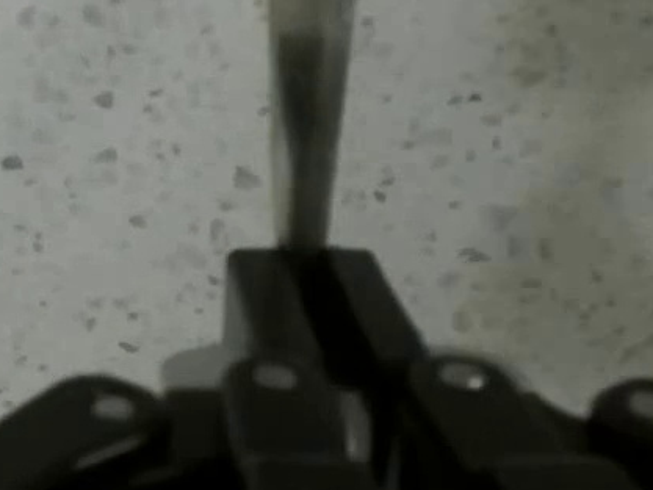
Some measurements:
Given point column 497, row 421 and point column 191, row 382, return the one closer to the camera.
Point column 497, row 421
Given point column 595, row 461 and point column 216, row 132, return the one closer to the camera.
Point column 595, row 461
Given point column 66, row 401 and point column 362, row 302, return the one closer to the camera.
Point column 66, row 401
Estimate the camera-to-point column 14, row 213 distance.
About 19.4 cm
